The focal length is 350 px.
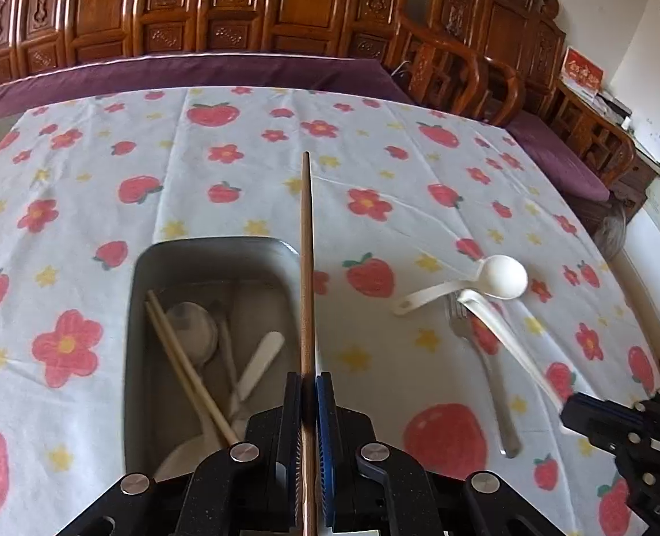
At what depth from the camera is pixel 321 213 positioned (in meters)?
0.378

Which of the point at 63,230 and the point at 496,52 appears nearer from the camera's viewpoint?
the point at 63,230

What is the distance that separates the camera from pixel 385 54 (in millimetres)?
1112

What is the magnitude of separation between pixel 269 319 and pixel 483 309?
21.0 cm

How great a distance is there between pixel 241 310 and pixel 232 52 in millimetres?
1063

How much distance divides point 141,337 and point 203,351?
0.047 meters

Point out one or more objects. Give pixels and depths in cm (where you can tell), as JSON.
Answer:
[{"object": "grey utensil tray", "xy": [149, 261], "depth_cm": 23.8}, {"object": "brown chopstick", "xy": [307, 272]}]

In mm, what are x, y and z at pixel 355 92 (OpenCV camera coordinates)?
(76, -485, 890)

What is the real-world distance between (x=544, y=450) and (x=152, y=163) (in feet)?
1.730

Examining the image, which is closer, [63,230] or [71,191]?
[63,230]

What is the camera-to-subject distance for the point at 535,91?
1261 mm

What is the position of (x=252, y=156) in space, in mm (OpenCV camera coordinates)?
(-95, -140, 421)

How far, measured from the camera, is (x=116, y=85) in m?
0.738

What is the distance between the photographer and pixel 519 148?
0.673 metres

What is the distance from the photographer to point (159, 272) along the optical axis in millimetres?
255

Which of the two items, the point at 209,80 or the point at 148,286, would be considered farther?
the point at 209,80

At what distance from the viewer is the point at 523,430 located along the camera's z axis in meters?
0.265

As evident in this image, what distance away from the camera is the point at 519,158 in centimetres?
63.4
